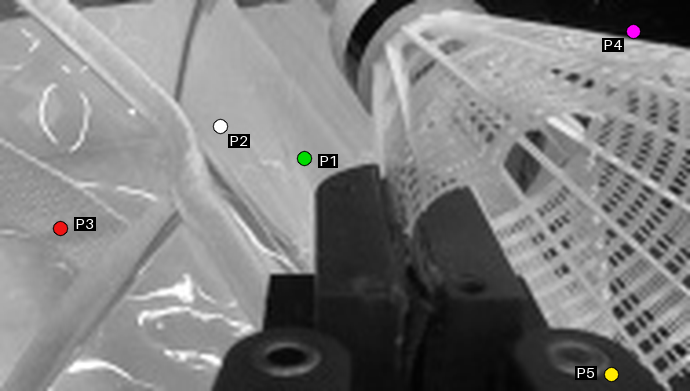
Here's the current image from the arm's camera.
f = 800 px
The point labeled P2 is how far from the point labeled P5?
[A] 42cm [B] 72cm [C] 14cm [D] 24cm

A

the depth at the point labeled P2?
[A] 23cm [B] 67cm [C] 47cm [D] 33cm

C

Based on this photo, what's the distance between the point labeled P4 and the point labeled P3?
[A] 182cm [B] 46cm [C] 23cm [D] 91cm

A

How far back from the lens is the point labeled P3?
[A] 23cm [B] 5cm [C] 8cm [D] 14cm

A

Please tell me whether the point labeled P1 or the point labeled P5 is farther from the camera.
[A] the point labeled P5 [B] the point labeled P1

B

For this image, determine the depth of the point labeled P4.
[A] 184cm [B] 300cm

A

